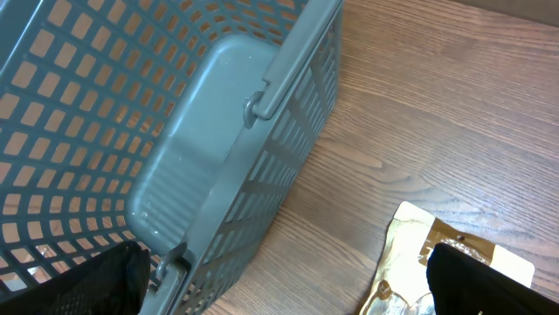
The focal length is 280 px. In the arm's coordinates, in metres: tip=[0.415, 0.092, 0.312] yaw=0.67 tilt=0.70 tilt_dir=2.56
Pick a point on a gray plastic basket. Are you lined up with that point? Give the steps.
Gray plastic basket: at (168, 101)
Where the gripper would land, going straight down: (338, 227)
Error right in the picture ≈ -0.252 m
Error up in the picture ≈ 0.189 m
Picture right, in the arm's axes = (cos(yaw), sin(yaw)) = (cos(0.67), sin(0.67)) = (0.784, 0.621)
Picture up, in the arm's axes = (-sin(yaw), cos(yaw)) = (-0.621, 0.784)
Move = error right × picture right + error up × picture up = -0.252 × (0.784, 0.621) + 0.189 × (-0.621, 0.784) = (-0.315, -0.008) m
Target = tip + move = (0.415, 0.092) + (-0.315, -0.008) = (0.100, 0.084) m
Length of the move = √((-0.315)² + (-0.008)²) = 0.315 m
Lined up (within 0.02 m)? 0.315 ≥ 0.02, so no
